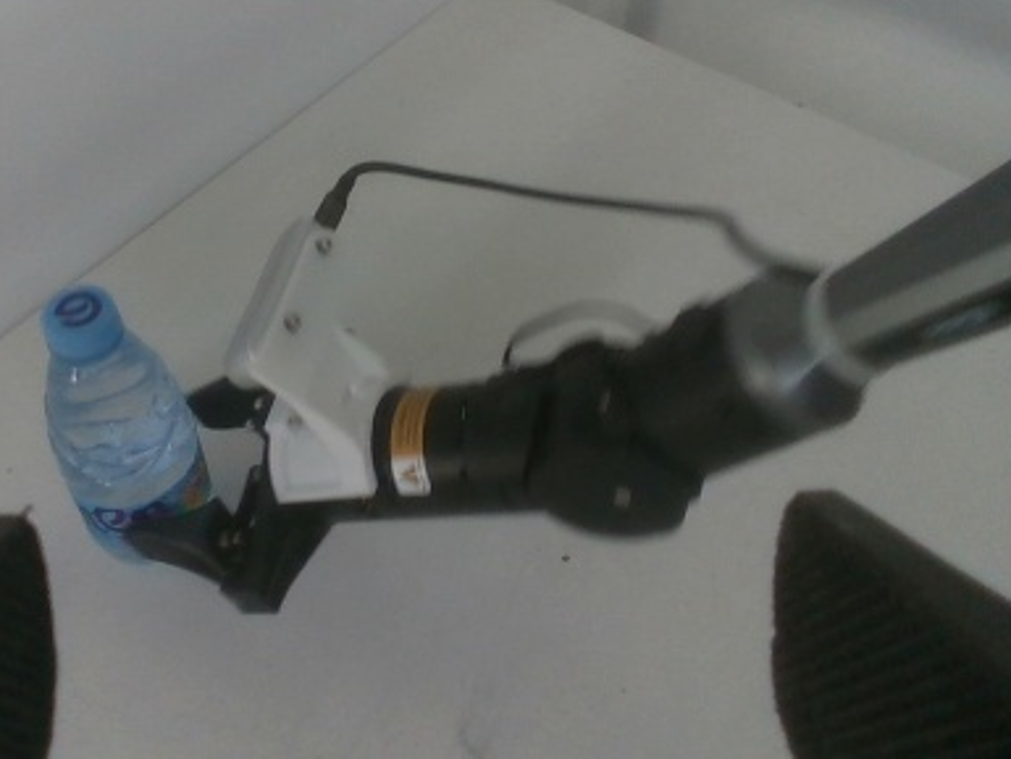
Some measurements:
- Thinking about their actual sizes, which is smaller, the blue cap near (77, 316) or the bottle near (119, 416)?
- The blue cap
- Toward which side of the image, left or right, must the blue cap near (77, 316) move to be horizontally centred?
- Right
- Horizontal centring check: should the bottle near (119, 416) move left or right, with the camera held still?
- Right
